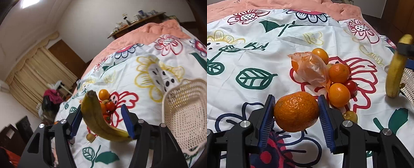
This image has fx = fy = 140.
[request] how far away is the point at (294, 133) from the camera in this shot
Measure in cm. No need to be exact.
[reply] 17 centimeters
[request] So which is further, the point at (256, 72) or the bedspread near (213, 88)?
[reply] The point at (256, 72)
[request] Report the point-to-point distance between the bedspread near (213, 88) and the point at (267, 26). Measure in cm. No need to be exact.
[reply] 38 centimeters
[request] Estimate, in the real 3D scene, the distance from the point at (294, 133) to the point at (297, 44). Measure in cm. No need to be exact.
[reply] 22 centimeters
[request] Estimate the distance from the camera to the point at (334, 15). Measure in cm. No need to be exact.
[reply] 72 centimeters
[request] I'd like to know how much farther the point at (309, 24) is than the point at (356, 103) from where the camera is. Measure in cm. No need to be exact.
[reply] 23 centimeters
